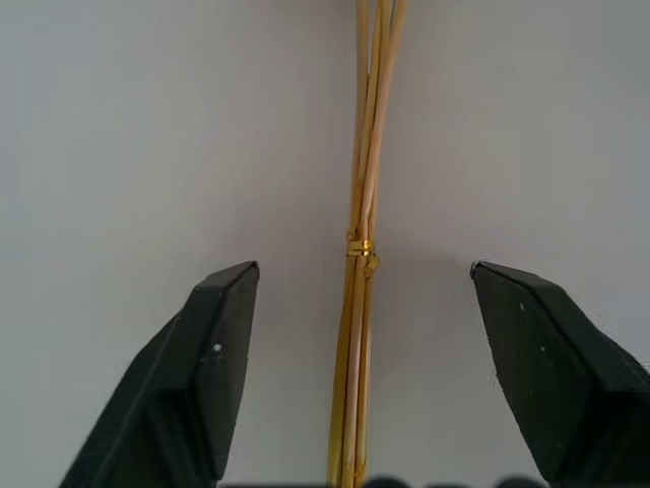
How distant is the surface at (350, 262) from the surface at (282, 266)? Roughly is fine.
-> 1 in
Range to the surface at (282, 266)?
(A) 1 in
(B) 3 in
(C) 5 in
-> C
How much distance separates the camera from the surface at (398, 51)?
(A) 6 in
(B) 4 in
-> B
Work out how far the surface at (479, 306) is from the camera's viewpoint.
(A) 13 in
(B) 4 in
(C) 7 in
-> B
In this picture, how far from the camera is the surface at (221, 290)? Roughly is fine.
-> 3 in
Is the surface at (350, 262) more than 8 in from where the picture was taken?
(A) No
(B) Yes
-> A
